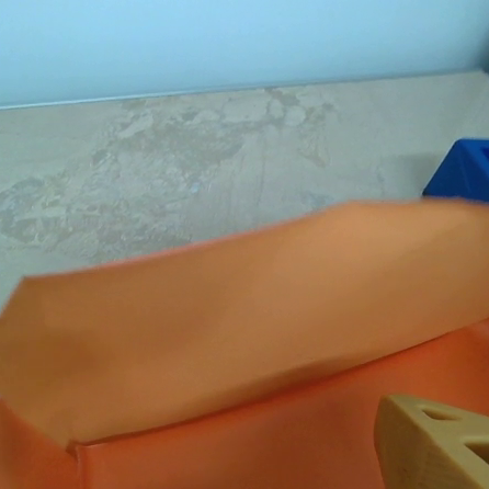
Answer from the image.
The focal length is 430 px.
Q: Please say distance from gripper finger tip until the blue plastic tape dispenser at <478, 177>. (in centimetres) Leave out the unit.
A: 34.5
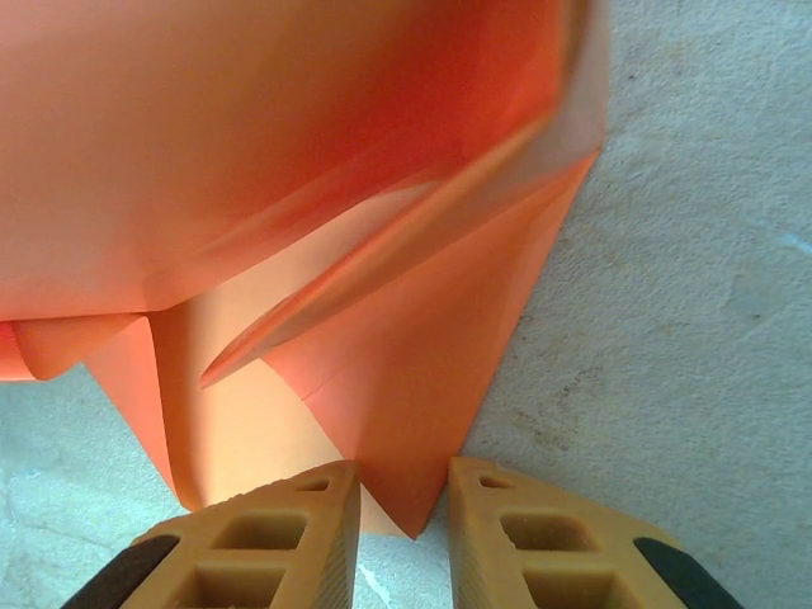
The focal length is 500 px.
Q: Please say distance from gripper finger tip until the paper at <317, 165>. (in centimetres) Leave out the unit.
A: 5.9
